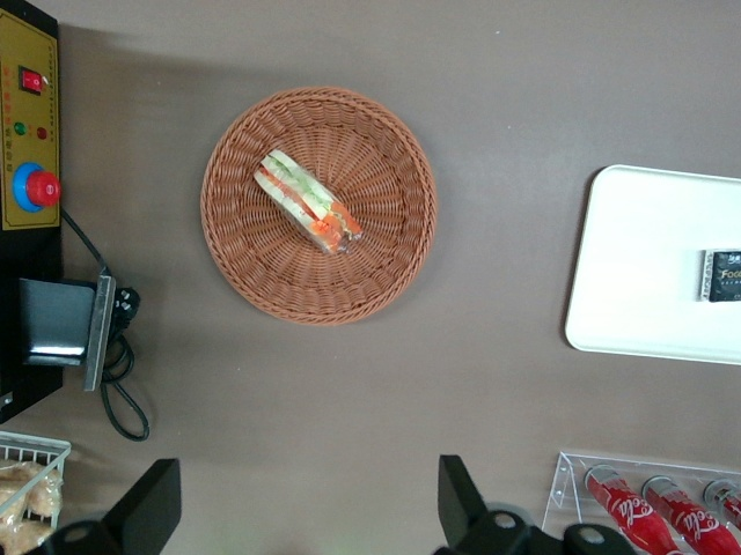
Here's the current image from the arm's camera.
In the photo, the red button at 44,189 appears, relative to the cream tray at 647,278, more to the left.
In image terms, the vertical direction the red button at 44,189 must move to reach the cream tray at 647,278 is down.
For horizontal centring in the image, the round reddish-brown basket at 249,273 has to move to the right.
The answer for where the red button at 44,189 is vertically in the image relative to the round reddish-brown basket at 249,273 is up.
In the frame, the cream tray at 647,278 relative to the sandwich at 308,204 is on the right.
